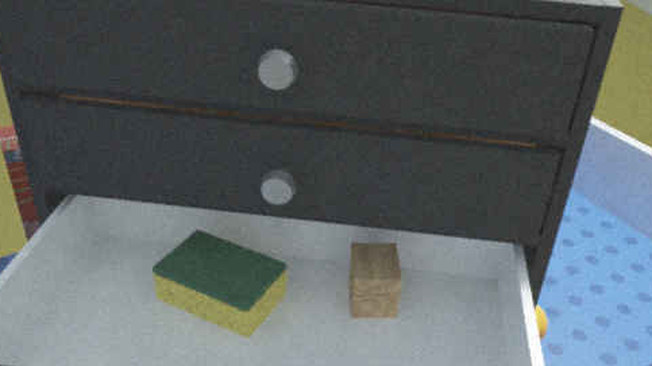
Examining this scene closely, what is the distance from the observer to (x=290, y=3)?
1.455ft

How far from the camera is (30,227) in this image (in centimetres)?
87.8

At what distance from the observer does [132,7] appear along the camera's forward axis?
0.46 meters

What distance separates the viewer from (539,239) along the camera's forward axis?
53.5 cm

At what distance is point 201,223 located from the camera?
0.64 metres

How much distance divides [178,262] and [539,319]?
47.2cm

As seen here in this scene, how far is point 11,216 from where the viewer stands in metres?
2.02

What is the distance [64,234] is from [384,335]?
0.987 ft

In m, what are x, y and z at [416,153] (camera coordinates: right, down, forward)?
(0.070, -0.023, 0.493)

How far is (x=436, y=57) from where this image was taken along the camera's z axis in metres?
0.45

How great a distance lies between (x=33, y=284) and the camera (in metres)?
0.55

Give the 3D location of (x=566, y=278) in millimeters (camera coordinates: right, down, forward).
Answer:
(359, 143, 946)

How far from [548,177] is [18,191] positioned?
667 mm

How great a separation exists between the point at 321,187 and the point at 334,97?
0.08 metres

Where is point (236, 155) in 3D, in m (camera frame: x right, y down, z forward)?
(-0.070, -0.022, 0.518)

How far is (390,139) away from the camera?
49.0 centimetres
